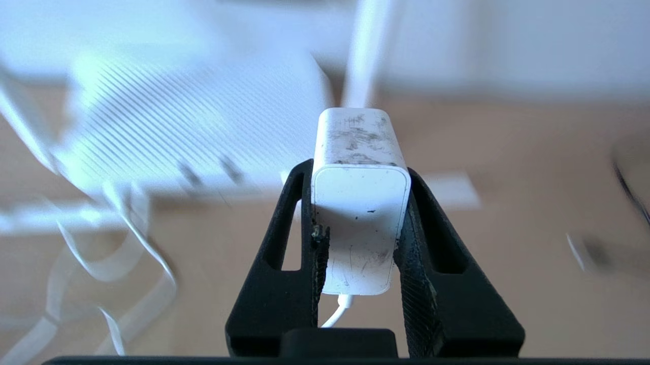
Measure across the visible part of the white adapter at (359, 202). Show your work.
Physical span ~ 2.9 cm
Edges: (312, 201), (406, 203)
Apparent span = sqrt((406 - 312)**2 + (203 - 201)**2) = 94 px
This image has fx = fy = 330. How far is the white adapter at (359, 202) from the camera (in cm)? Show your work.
Depth = focal length * physical span / apparent span = 330 * 2.9 / 94 = 10.2 cm
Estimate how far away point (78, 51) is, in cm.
27.1
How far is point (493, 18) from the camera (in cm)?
29.5
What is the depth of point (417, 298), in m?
0.085
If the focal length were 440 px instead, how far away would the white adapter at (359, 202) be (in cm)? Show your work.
Depth = focal length * physical span / apparent span = 440 * 2.9 / 94 = 13.6 cm
